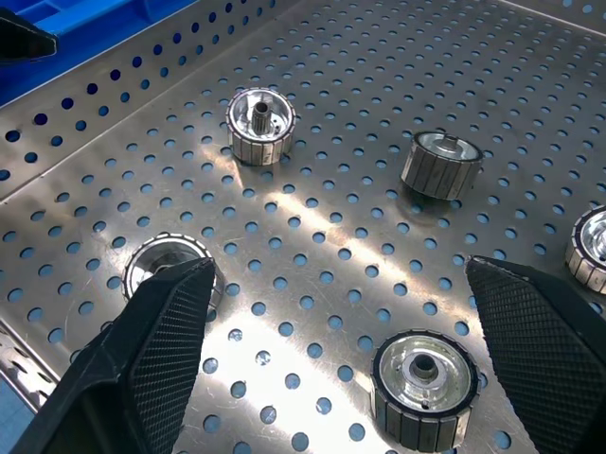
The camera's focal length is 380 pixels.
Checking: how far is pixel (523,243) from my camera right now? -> ~201 millimeters
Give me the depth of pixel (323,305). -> ~179 millimeters
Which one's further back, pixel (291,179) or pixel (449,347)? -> pixel (291,179)
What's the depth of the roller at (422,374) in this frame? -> ~135 millimeters
